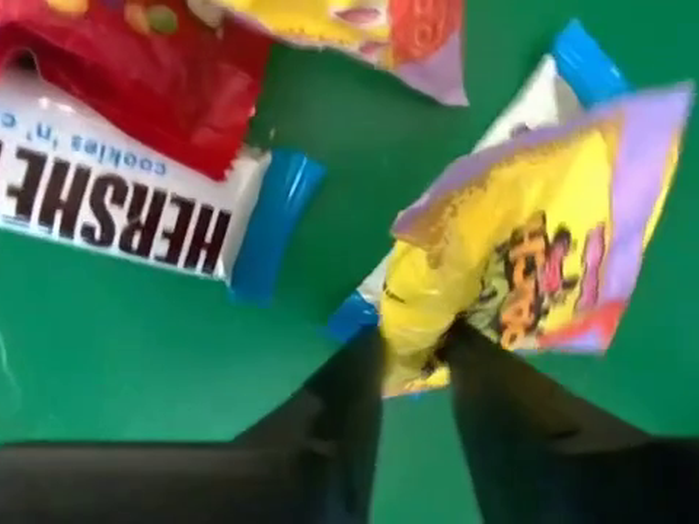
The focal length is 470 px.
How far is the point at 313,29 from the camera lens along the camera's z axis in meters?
0.08

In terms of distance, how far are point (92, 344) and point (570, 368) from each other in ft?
0.42

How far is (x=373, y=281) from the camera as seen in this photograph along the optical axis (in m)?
0.11

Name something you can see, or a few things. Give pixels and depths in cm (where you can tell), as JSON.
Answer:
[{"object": "yellow packet", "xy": [527, 239]}, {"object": "blue-and-white bar", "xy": [99, 204], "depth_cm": 8.6}, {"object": "red packet", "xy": [112, 66], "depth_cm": 7.4}]

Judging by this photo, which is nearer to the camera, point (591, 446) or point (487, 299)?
point (591, 446)

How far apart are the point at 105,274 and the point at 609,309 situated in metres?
0.11

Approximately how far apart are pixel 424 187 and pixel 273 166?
37 millimetres

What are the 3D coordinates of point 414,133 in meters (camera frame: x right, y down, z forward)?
(0.015, -0.030, 0.111)

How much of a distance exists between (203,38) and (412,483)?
0.401 feet

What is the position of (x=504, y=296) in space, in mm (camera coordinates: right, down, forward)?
(34, 8, 102)

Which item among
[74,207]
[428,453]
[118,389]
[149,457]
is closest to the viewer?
[149,457]

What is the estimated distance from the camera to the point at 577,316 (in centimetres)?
10.6

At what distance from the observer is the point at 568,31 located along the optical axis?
112 millimetres

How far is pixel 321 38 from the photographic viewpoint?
81 millimetres

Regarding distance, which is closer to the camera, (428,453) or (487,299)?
(487,299)

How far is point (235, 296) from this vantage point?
107mm

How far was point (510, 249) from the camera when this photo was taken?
98mm

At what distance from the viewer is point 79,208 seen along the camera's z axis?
0.09m
